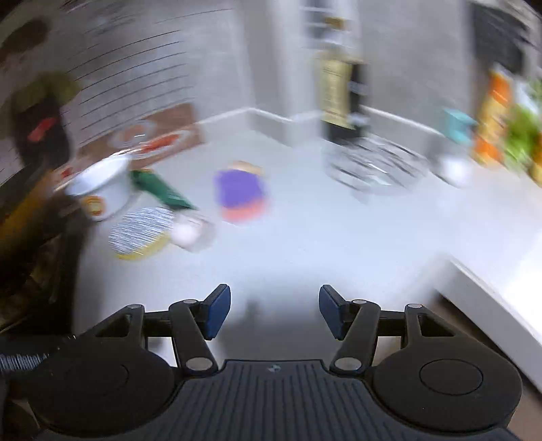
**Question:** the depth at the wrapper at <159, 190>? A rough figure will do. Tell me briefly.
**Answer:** Somewhere near 0.41m.

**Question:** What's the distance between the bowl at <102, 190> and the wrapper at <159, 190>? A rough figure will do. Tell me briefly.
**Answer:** Around 0.11m, point to point.

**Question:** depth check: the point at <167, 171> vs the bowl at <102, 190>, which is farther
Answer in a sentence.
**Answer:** The point at <167, 171>, it's more distant.

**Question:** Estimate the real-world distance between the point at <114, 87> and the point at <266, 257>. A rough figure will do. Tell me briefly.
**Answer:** 0.53m

